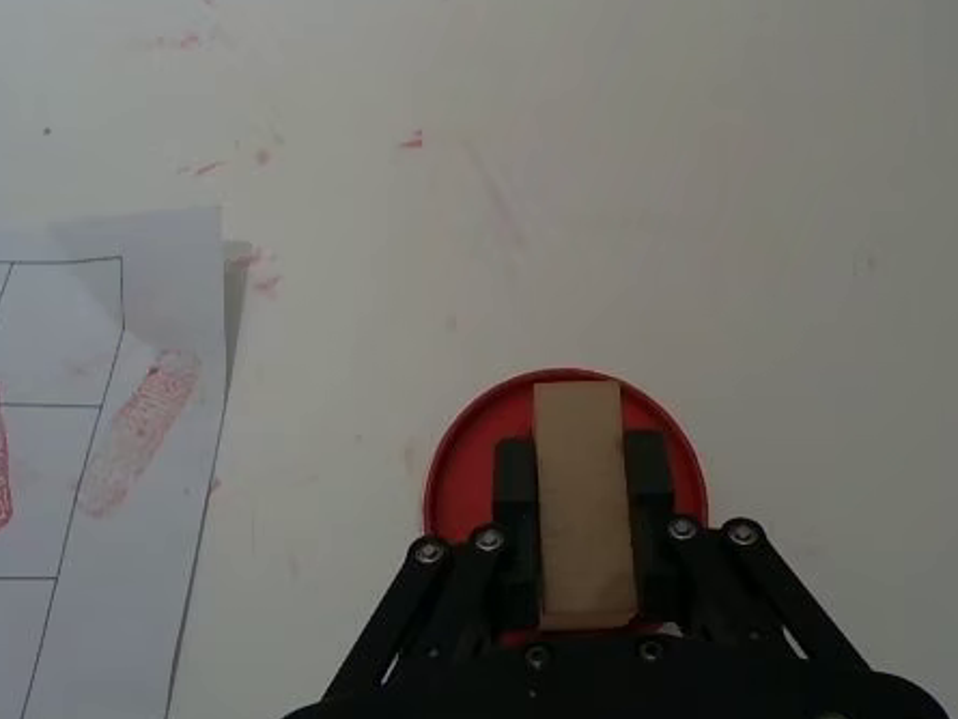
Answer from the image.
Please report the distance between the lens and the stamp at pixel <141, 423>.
0.204 m, roughly.
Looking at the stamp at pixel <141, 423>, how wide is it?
0.014 m, roughly.
